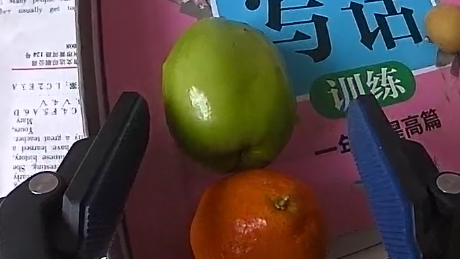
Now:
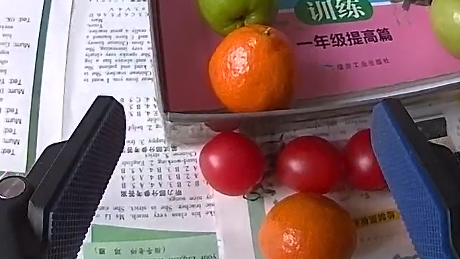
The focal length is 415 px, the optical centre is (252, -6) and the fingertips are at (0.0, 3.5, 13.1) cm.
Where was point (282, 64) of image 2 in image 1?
[307, 250]
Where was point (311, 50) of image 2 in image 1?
[335, 160]
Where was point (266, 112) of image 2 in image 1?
out of view
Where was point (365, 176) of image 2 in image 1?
out of view
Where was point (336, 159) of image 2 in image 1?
out of view
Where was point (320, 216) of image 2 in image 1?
out of view
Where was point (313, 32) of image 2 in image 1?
[338, 130]
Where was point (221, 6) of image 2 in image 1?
[208, 136]
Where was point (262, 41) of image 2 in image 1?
[276, 221]
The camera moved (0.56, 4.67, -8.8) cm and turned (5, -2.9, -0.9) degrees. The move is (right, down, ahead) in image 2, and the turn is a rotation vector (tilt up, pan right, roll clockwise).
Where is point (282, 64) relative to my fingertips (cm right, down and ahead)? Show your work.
Same point in image 1: (307, 250)
Lens distortion: too large to triangulate
Depth ~ 17.5 cm
Right of the camera = (x - centre x) * depth / focal length = (282 - 252) * 17.5 / 415 = 1.3 cm
Down from the camera = (y - centre y) * depth / focal length = (64 - (-6)) * 17.5 / 415 = 3.0 cm
Offset = (right, down, depth) - fingertips = (1.3, 3.0, 17.5) - (0.0, 3.5, 13.1) = (1.3, -0.5, 4.4) cm
Between the fingers? no
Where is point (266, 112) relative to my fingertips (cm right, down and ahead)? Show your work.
Same point in image 1: out of view, so can't triangulate
Depth ~ 17.0 cm
Right of the camera ~ 0.6 cm
Down from the camera ~ 5.0 cm
Offset = (right, down, depth) - fingertips = (0.6, 5.0, 17.0) - (0.0, 3.5, 13.1) = (0.6, 1.5, 3.9) cm
Between the fingers? no
